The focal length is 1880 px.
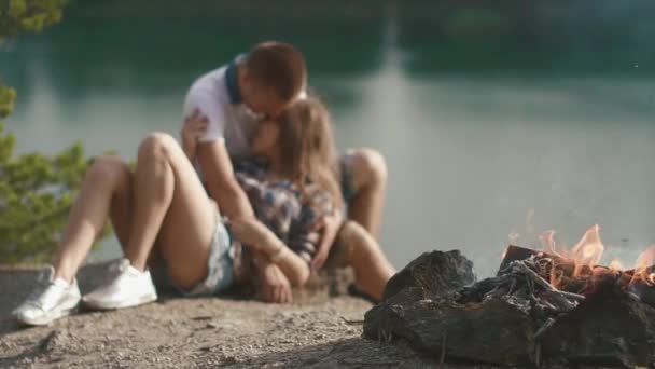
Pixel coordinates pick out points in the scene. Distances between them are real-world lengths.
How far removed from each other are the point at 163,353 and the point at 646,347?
2072mm

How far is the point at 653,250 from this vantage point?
17.9ft

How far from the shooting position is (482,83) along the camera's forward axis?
3294 centimetres

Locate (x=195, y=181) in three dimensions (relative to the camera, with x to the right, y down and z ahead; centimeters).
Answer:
(-54, -1, 764)

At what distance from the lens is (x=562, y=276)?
5422 millimetres

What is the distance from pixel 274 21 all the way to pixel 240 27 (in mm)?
3281

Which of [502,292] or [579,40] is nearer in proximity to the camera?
[502,292]

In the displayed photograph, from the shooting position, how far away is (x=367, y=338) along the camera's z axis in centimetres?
559

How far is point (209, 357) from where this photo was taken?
6.05m

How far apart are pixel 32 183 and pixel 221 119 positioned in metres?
1.81

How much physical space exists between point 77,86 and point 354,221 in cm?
2227

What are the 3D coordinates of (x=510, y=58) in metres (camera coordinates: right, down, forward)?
(3.84, -2.64, 39.66)

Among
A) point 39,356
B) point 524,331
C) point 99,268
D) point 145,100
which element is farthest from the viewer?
point 145,100

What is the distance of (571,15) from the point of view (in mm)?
46875

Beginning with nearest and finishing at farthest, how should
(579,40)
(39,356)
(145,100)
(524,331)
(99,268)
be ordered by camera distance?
(524,331)
(39,356)
(99,268)
(145,100)
(579,40)

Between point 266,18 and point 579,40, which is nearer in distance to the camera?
point 579,40

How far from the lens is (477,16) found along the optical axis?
5075 centimetres

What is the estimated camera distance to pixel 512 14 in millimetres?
48875

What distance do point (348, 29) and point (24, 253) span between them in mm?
41759

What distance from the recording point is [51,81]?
3209 cm

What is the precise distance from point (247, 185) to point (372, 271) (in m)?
0.69

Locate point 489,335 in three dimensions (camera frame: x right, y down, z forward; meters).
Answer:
(0.42, 0.39, 4.89)

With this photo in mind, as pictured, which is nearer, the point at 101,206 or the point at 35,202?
the point at 101,206
